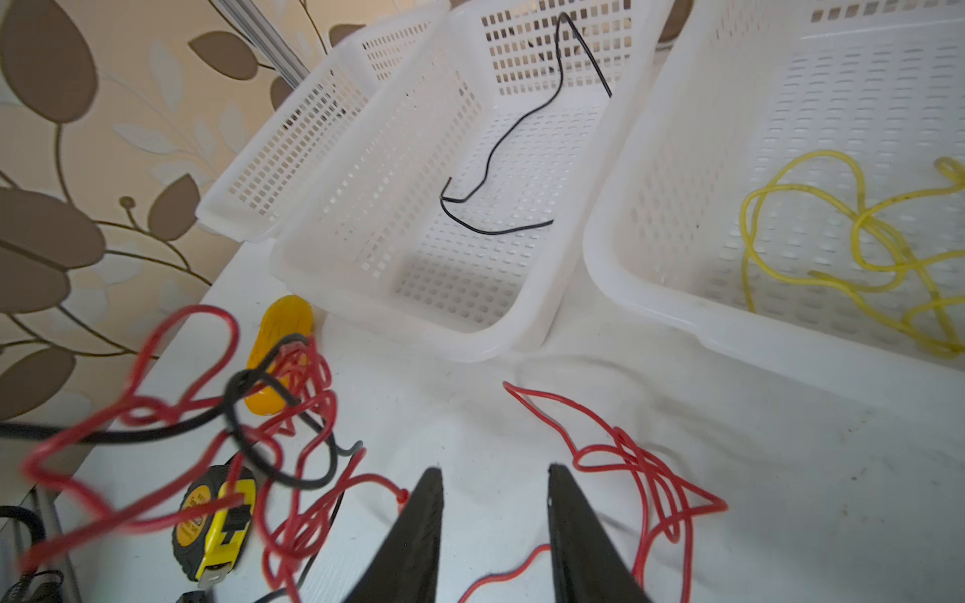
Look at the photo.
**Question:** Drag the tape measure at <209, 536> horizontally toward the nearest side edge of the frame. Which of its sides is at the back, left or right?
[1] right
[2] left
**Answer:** [1]

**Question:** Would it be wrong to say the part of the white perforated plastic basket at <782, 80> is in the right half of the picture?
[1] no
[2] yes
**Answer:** [1]

